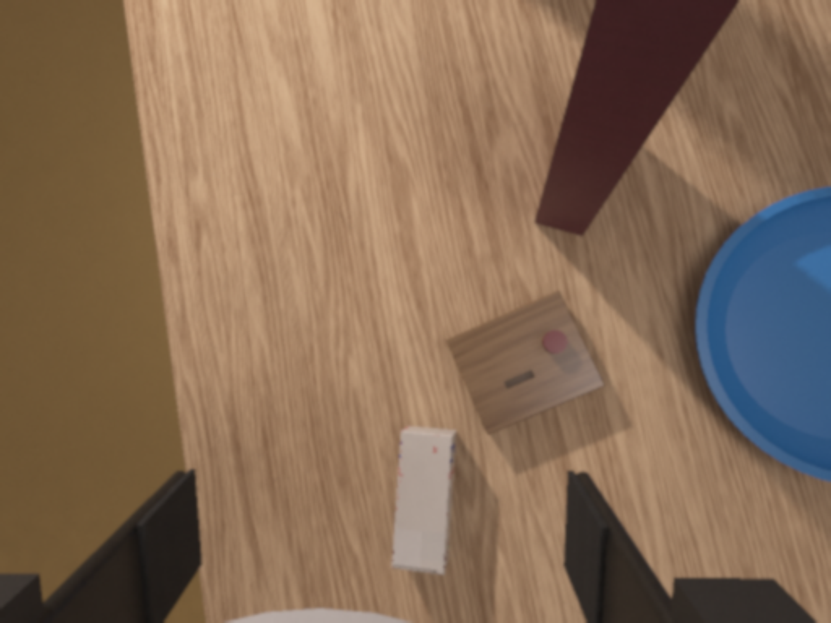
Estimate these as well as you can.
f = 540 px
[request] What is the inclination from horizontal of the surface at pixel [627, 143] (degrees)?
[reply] 90°.
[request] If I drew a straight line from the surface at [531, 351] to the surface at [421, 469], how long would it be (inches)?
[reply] 3 in.
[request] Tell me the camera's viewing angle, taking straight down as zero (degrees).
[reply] 10°.
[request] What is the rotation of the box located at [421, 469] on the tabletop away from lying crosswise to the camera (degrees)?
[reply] 86°.
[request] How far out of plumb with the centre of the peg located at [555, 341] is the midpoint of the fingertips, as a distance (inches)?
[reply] 3 in.
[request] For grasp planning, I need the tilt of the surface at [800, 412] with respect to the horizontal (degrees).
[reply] 0°.
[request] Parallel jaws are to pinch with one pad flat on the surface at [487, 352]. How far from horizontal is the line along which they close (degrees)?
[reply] 90°.
